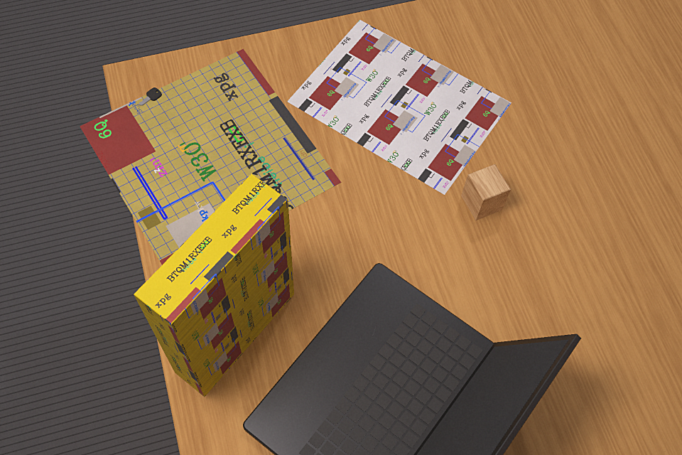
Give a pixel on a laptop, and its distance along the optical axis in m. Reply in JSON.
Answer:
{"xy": [405, 381], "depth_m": 1.092}

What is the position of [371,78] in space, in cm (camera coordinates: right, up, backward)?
(5.1, 24.4, -133.5)

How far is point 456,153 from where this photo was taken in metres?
1.273

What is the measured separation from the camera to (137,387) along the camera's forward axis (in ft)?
5.667

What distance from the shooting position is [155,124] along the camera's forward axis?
4.210 ft

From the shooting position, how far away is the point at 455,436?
3.260 feet

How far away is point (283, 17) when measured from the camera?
7.216 ft

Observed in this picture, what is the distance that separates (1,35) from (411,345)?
1.580m

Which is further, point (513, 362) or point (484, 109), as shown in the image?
point (484, 109)

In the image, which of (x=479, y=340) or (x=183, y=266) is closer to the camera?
(x=183, y=266)

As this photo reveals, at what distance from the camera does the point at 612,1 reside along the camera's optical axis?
1426mm

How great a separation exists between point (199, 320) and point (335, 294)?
0.977 feet

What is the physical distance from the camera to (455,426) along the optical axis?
1.013 meters

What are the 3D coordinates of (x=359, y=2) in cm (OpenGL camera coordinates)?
(5.0, 61.7, -223.0)

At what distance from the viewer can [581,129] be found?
51.21 inches

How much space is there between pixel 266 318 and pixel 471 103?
0.497 m

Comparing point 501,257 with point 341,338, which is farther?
point 501,257

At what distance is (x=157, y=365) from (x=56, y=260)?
354 mm
